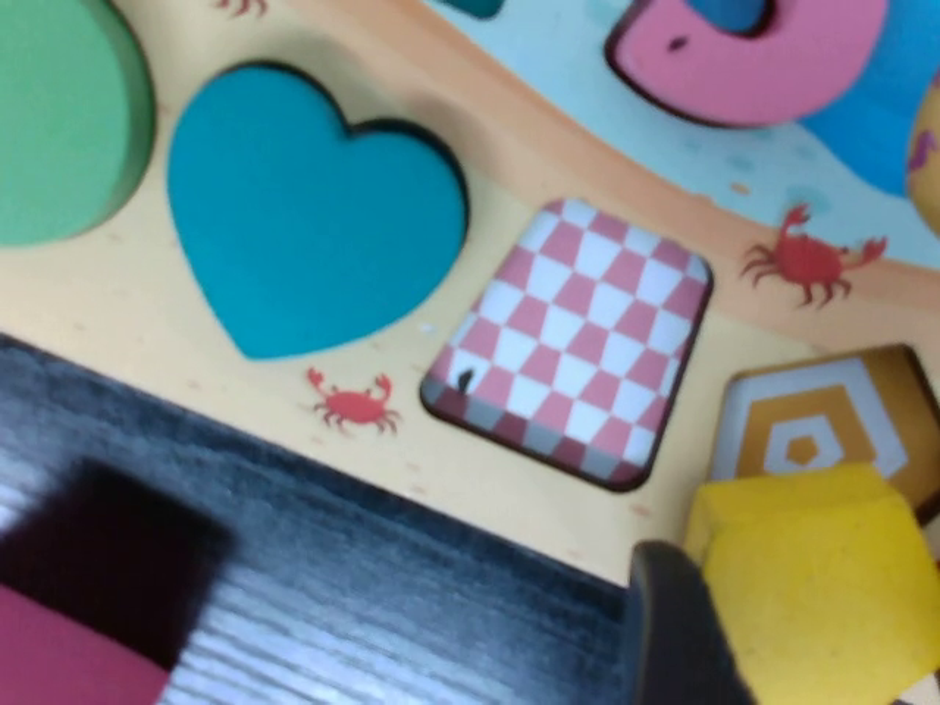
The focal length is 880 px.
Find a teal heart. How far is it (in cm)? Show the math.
Pixel: (301, 206)
Edge pixels: (259, 64), (373, 331)
Size in the image = sqrt((373 - 259)**2 + (331 - 64)**2) = 290 px
Real size ~ 3.3 cm
Distance from the camera = focal length * real size / size in the image = 880 * 3.3 / 290 = 10.0 cm
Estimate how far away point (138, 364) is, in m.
0.12
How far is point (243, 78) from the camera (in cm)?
9.7
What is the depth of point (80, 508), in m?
0.13
